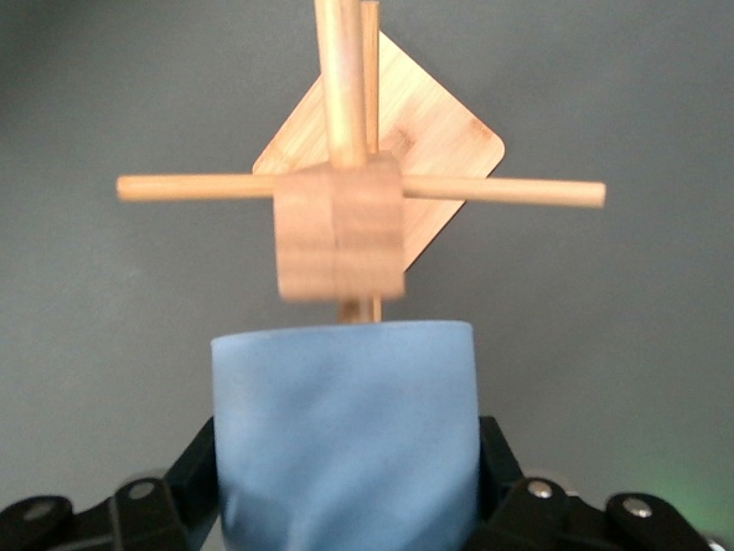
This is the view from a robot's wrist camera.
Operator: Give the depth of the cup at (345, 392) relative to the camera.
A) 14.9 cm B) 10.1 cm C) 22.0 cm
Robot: B
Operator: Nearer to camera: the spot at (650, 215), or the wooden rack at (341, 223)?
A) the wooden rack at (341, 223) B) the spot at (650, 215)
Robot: A
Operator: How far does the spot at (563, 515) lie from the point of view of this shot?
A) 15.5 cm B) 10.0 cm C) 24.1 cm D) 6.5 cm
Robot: B
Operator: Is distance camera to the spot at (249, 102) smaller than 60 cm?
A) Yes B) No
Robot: A
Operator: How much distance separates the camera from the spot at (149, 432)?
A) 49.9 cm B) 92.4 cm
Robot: A
